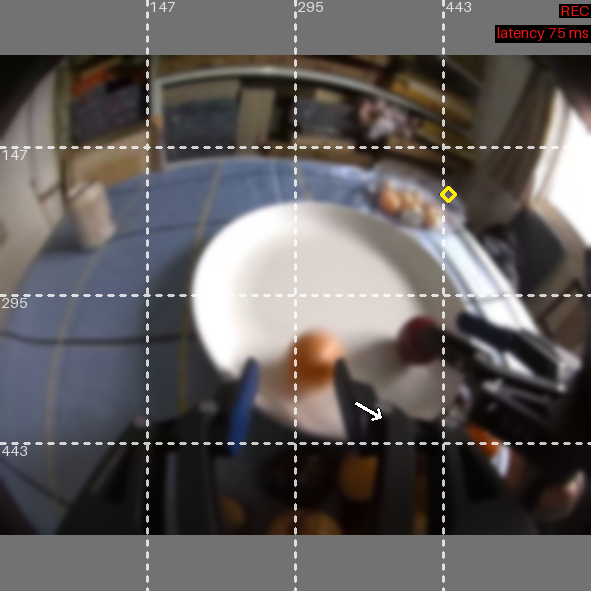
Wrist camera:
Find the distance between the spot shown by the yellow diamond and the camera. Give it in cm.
31.7 cm

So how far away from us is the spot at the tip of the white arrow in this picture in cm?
6.9 cm

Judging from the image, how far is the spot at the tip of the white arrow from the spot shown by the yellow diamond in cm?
43.4 cm

